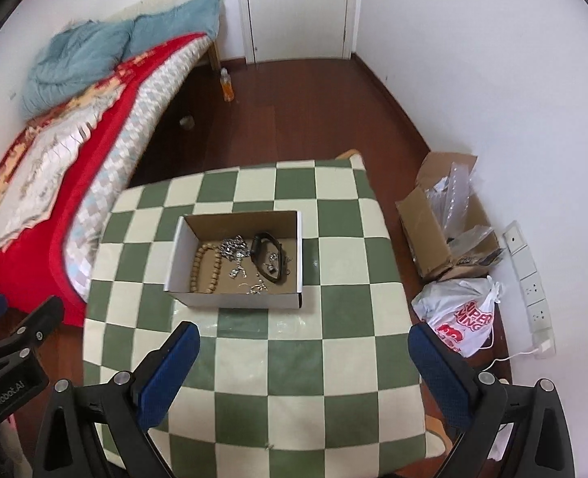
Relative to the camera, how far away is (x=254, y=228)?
377mm

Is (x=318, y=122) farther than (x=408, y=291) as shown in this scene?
Yes

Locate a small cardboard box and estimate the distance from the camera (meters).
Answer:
(240, 256), 0.386 meters

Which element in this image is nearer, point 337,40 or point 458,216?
point 458,216

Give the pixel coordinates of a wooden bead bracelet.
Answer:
(203,269)

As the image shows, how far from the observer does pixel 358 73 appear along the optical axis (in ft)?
5.35

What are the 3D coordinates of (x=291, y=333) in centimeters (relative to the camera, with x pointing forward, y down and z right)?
(32.8, 12.9, -0.4)

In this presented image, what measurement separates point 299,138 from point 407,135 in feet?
1.99

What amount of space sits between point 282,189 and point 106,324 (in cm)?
40.7

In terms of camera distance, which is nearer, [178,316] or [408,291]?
[178,316]

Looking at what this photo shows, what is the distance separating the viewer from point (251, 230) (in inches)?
15.00

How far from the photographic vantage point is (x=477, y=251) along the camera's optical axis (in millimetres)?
676

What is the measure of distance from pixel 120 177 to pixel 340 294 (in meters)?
0.61

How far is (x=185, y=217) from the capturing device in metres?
0.35

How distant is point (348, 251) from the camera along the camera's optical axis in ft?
1.27

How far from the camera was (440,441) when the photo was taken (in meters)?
0.26

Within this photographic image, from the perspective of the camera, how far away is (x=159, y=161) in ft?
3.83

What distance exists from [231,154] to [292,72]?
40.85 inches

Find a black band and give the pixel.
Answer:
(270,260)

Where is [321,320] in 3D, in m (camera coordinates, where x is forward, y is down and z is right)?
(0.335, 0.113, 0.038)

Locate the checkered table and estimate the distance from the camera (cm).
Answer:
[264, 382], 29.4 cm
